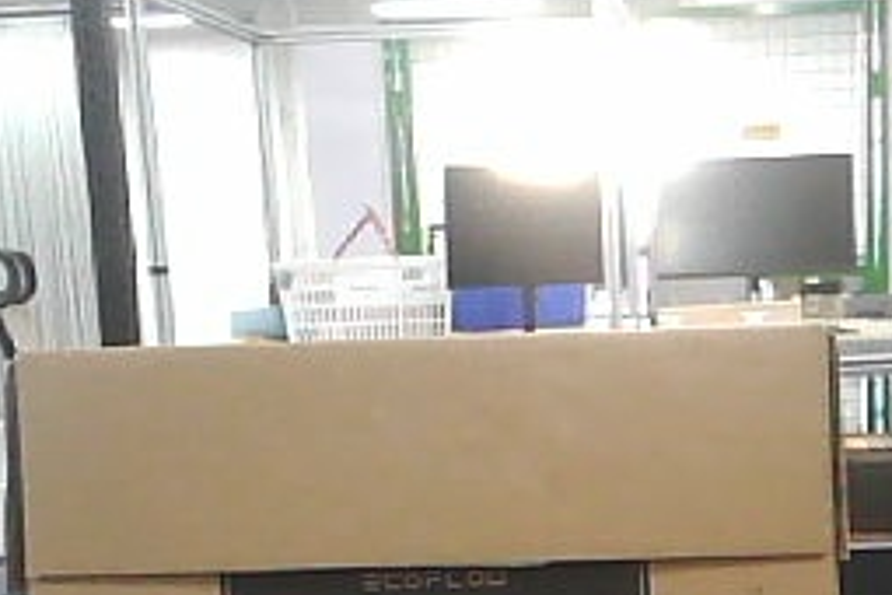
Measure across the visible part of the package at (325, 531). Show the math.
Actual size ≈ 46.6 cm
Edge pixels: (27, 540), (841, 517)
Size in pixels = √((841 − 27)² + (540 − 517)²) = 814 px
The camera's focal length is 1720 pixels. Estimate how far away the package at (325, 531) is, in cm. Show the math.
Depth = focal length × actual size ÷ size in pixels = 1720 × 46.6 ÷ 814 = 98.5 cm
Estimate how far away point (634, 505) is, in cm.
97.8
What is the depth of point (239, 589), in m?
0.998
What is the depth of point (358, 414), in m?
0.982
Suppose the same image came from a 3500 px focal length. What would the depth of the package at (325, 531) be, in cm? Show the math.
Depth = focal length × actual size ÷ size in pixels = 3500 × 46.6 ÷ 814 = 200.4 cm
